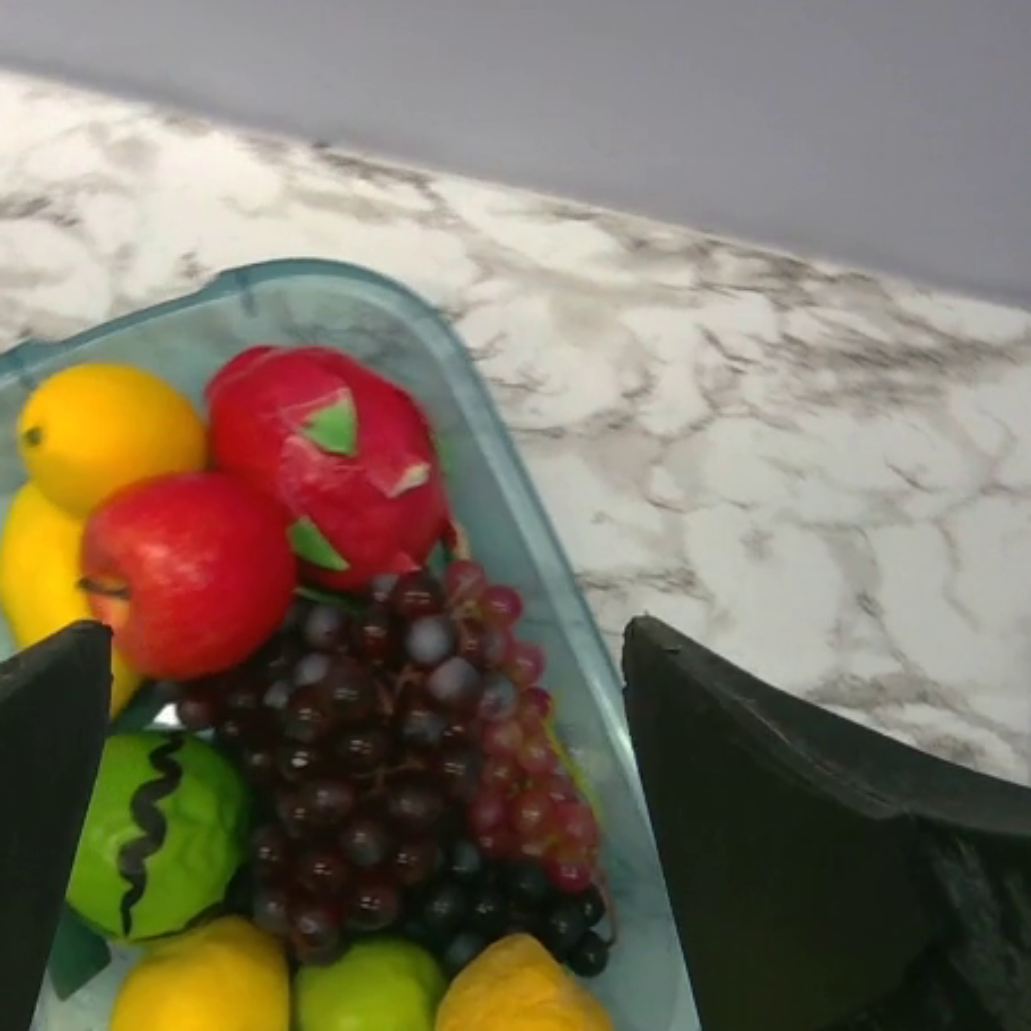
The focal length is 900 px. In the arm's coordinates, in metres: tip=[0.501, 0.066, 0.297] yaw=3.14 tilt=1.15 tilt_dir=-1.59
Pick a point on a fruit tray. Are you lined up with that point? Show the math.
Fruit tray: pixel (262, 275)
Spot straight below the gripper: (371, 713)
Error right in the picture ≈ -0.045 m
Error up in the picture ≈ 0.178 m
Picture right, in the arm's axes = (cos(yaw), sin(yaw)) = (cos(3.14), sin(3.14)) = (-1.000, 0.002)
Picture up, in the arm's axes = (-sin(yaw), cos(yaw)) = (-0.002, -1.000)
Move = error right × picture right + error up × picture up = -0.045 × (-1.000, 0.002) + 0.178 × (-0.002, -1.000) = (0.045, -0.178) m
Target = tip + move = (0.501, 0.066) + (0.045, -0.178) = (0.546, -0.112) m
Length of the move = √(0.045² + (-0.178)²) = 0.184 m
Lined up (within 0.02 m)? 0.184 ≥ 0.02, so no
